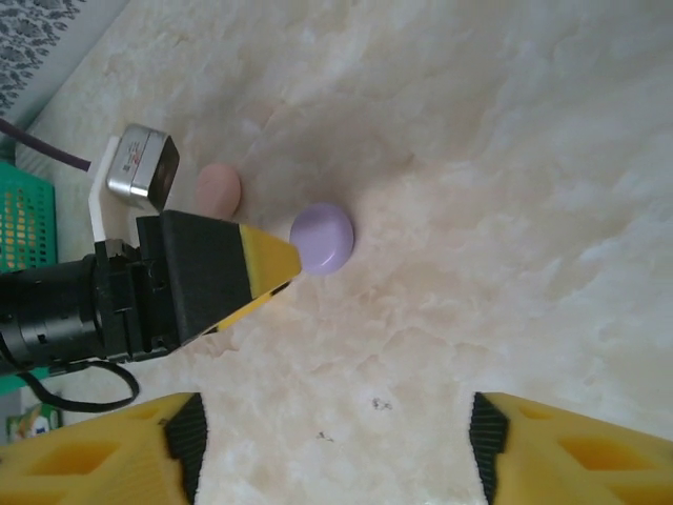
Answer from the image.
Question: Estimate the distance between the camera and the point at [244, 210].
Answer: The camera is 350 mm from the point at [244, 210].

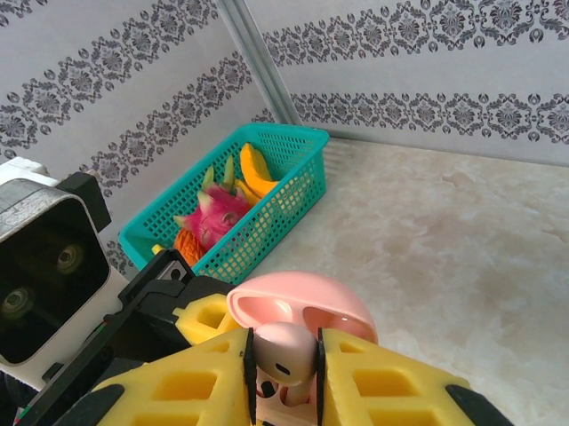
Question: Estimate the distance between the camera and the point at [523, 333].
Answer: The camera is 341 mm from the point at [523, 333].

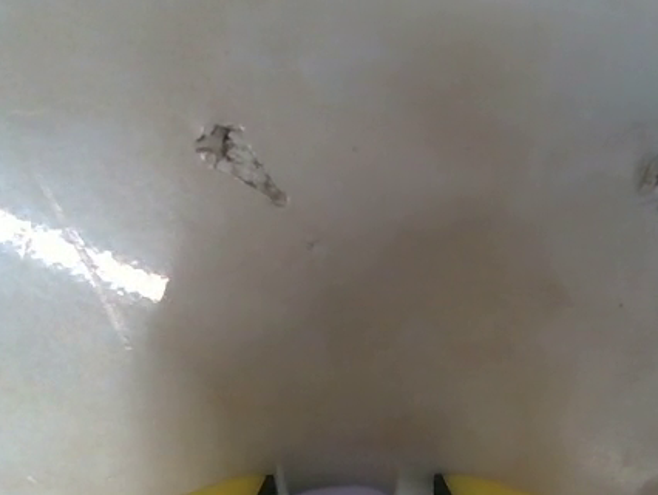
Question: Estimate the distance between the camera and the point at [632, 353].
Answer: The camera is 79 mm from the point at [632, 353].

